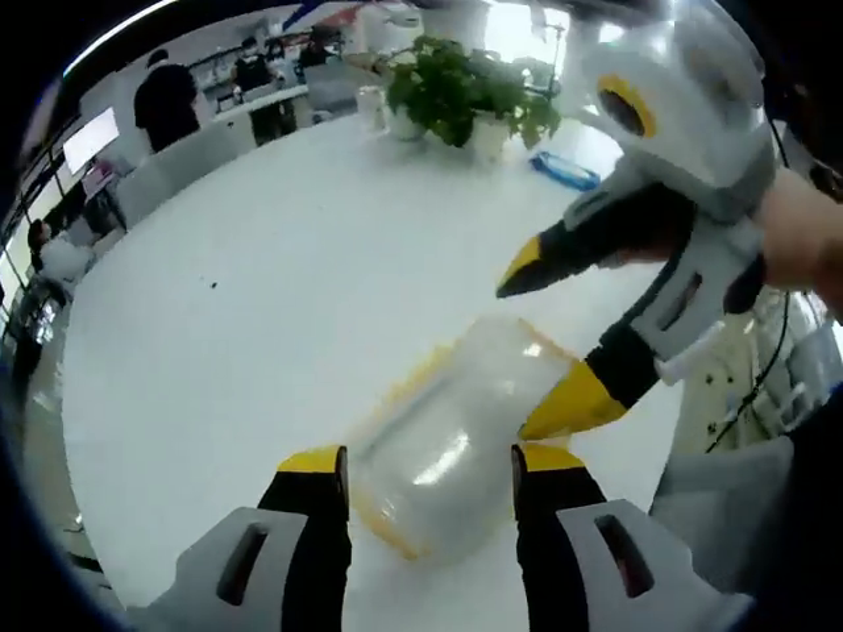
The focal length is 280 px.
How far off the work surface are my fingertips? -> 11.3 centimetres
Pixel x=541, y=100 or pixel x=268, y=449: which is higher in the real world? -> pixel x=541, y=100
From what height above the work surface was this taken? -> 24.3 centimetres
